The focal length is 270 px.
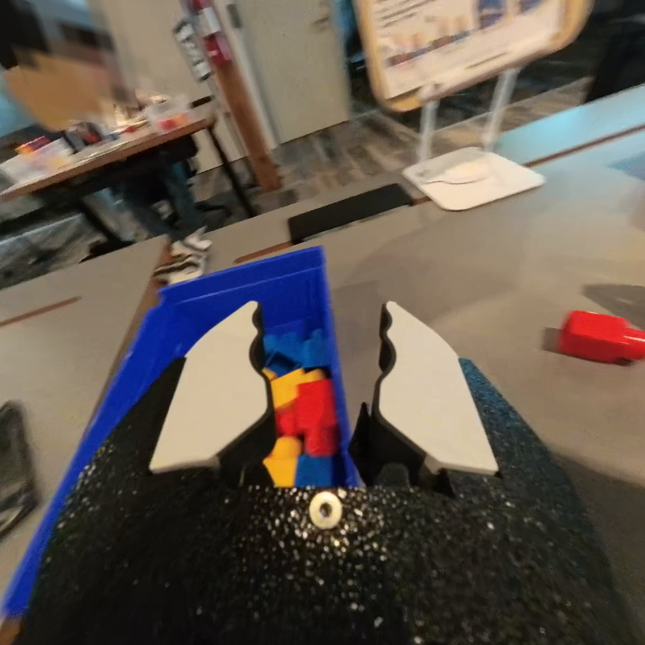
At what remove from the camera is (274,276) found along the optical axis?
333 mm

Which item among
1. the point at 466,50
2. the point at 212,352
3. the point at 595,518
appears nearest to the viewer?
the point at 212,352

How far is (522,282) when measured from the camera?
13.15 inches

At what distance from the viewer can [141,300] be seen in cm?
47.1

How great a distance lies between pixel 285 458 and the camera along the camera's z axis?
0.236 metres

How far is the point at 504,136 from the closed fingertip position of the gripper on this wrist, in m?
0.723

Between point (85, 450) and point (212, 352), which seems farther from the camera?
point (85, 450)

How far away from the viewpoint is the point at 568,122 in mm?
563

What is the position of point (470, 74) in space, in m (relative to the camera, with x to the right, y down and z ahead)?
(0.210, -0.353, 0.385)

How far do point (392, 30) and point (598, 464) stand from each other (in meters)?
0.527

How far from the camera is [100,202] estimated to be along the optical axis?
6.880ft

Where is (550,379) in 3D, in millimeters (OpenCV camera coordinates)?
(215, 54, 255)

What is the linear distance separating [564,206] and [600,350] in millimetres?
276

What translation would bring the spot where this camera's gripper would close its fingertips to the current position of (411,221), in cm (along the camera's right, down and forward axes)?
(15.5, -16.9, 33.2)

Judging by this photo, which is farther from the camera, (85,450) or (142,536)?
(85,450)

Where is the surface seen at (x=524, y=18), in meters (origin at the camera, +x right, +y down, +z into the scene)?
(0.286, -0.429, 0.382)

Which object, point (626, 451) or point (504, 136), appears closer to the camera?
point (626, 451)

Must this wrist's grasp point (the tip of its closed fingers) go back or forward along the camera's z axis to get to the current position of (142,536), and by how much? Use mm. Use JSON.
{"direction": "back", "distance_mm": 95}

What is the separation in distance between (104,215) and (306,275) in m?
2.595

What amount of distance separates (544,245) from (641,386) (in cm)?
20.7

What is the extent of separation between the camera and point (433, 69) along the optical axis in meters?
0.382

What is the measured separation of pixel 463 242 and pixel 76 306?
693 mm

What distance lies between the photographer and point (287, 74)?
2.955 meters

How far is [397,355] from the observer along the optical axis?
0.304ft

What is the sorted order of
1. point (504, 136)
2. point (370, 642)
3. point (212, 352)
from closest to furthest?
1. point (370, 642)
2. point (212, 352)
3. point (504, 136)

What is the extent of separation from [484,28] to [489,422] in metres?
0.561

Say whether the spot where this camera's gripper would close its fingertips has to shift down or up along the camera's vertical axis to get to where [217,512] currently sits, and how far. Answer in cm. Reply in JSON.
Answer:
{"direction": "down", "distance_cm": 4.4}
